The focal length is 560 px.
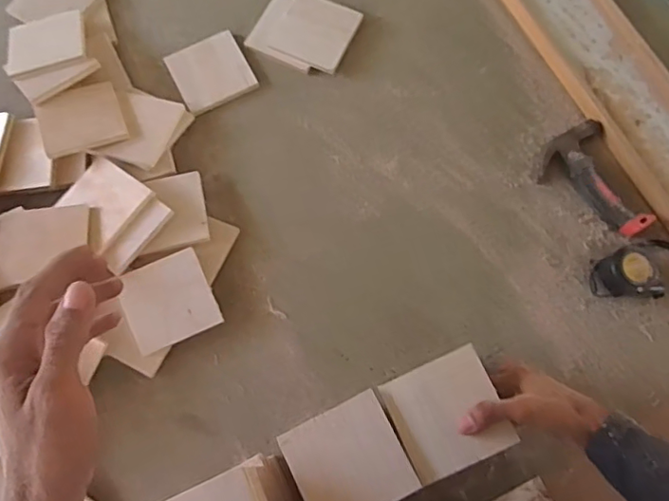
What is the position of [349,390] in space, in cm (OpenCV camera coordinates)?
(1.8, 16.5, 64.4)

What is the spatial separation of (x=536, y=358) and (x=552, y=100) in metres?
0.357

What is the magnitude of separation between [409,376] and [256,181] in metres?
0.344

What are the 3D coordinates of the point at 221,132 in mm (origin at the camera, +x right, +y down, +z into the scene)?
(-150, -157, 762)

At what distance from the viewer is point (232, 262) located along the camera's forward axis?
0.702 m

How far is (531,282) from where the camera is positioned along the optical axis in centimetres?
67.2

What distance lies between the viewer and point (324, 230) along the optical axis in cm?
71.8

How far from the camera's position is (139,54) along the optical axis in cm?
79.7

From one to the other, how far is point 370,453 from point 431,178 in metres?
0.370

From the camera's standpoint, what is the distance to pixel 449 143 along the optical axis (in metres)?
0.745

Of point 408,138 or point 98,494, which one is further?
point 408,138

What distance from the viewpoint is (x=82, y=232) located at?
0.664 meters

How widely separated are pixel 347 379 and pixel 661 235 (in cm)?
43.1

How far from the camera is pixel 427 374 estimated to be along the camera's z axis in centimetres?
53.5

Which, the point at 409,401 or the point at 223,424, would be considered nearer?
the point at 409,401

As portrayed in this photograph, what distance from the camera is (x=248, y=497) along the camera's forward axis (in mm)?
449

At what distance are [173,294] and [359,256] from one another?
0.229m

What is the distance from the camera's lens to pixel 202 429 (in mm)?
643

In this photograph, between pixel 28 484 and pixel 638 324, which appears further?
pixel 638 324

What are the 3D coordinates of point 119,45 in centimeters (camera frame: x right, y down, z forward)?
(-29.8, -28.4, 80.5)

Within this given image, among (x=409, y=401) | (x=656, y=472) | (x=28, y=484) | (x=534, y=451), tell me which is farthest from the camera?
(x=534, y=451)

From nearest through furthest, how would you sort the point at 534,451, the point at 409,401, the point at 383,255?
the point at 409,401 < the point at 534,451 < the point at 383,255

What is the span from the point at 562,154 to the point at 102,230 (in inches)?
22.66
